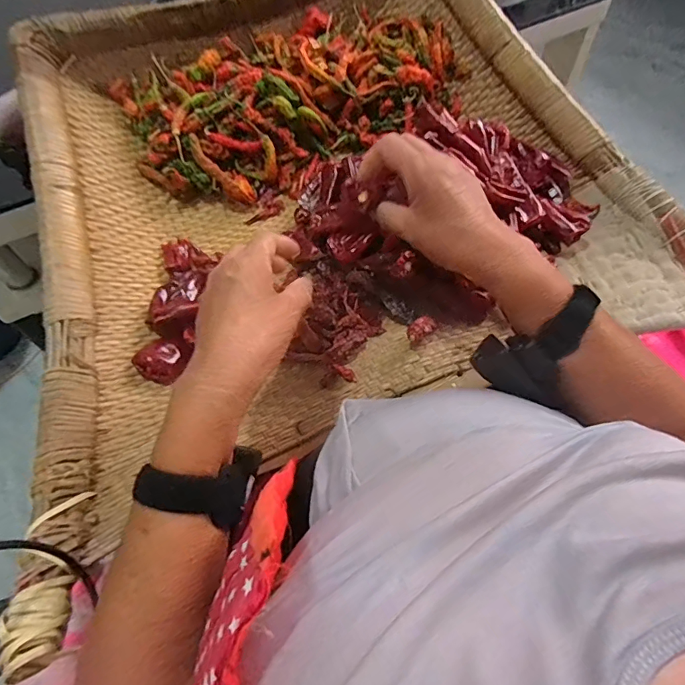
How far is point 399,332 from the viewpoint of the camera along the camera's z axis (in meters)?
0.454

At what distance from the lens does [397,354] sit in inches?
17.15

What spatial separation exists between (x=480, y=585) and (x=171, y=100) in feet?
2.114

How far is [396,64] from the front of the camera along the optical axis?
58.8 centimetres

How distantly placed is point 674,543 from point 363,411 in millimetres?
220

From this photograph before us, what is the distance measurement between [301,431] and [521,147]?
1.267ft

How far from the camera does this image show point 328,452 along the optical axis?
0.318 metres

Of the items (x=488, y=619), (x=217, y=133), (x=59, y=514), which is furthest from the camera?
(x=217, y=133)

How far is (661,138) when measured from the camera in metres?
1.327

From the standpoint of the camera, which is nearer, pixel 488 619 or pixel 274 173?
pixel 488 619

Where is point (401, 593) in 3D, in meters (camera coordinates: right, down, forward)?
(0.026, 0.110, 0.196)

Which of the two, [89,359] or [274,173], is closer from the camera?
[89,359]

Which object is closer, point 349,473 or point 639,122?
point 349,473

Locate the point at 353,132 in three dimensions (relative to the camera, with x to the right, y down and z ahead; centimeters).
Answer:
(1.6, -27.1, 60.1)

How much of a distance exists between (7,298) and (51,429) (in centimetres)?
46.6

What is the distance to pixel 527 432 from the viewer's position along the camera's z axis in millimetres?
280

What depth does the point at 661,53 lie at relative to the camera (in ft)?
5.142

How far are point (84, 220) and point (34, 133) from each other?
0.355 feet

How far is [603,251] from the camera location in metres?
0.475

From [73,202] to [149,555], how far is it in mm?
406

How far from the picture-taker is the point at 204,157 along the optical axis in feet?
1.852

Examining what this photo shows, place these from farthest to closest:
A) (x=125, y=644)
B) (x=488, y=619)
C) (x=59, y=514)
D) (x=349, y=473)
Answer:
(x=59, y=514)
(x=349, y=473)
(x=125, y=644)
(x=488, y=619)

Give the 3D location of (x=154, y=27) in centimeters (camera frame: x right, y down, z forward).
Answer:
(-22.9, -38.7, 58.5)
